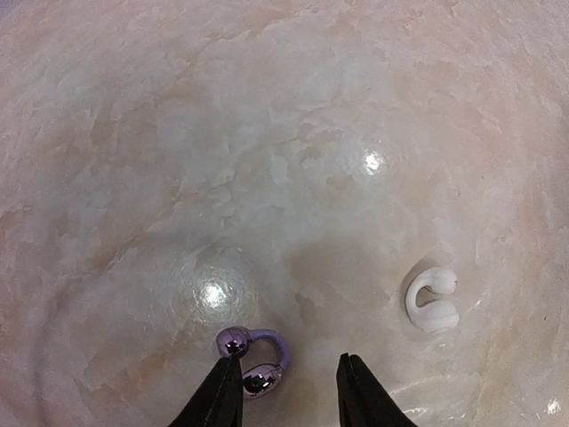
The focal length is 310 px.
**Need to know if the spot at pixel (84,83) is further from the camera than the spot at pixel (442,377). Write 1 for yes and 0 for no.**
1

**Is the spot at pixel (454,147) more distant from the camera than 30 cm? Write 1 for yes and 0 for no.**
0

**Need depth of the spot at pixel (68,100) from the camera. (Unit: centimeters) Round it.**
Its depth is about 14 cm.

